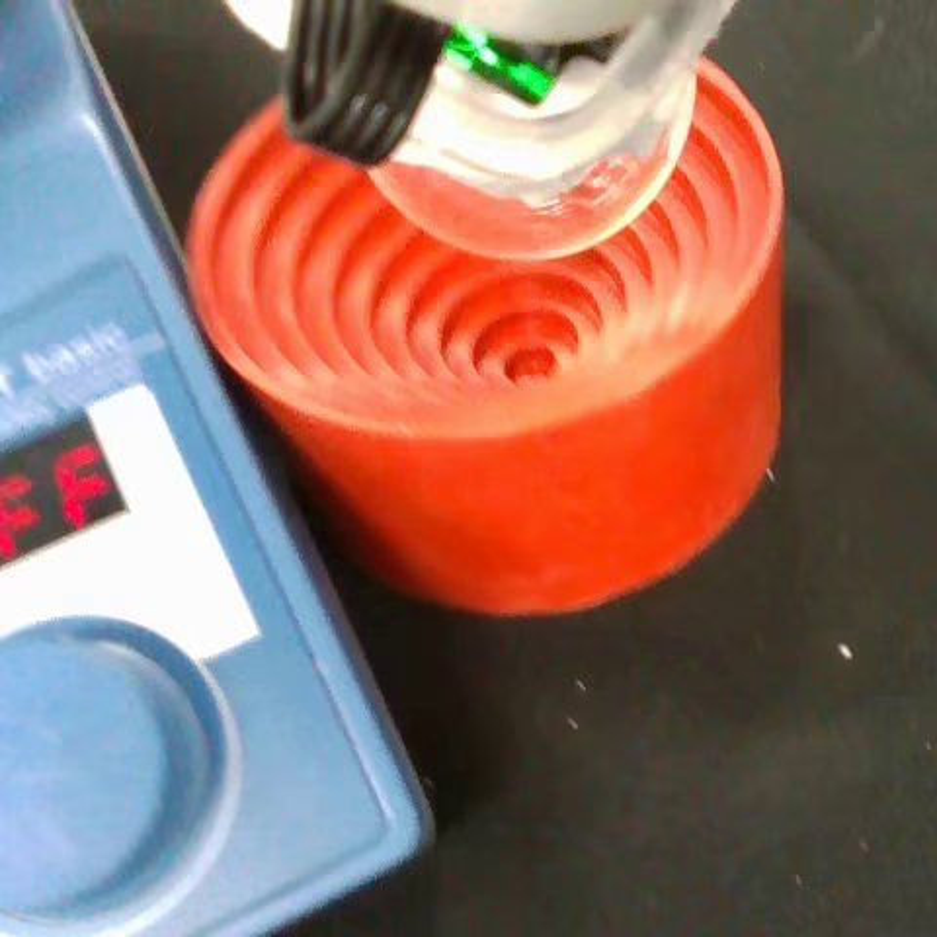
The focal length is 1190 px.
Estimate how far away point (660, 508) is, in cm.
18.9
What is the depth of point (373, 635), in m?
0.20
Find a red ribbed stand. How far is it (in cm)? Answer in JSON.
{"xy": [529, 438], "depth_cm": 16.4}
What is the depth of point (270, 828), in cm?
15.5
